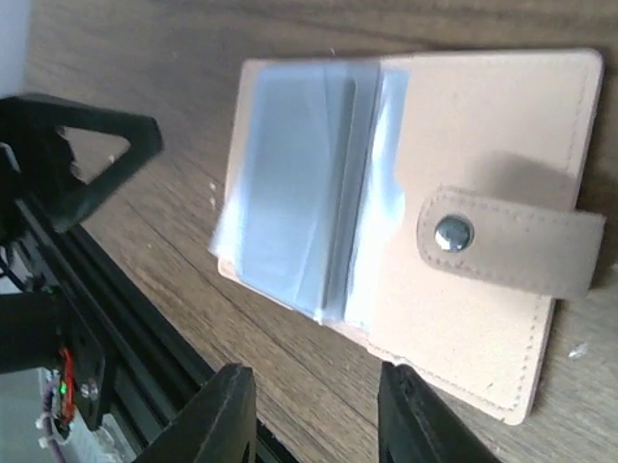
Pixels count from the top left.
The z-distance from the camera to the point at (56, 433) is 44.2cm.
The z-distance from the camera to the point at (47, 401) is 46.8cm.
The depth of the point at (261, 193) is 21.8cm.
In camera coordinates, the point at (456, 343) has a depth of 15.8cm.
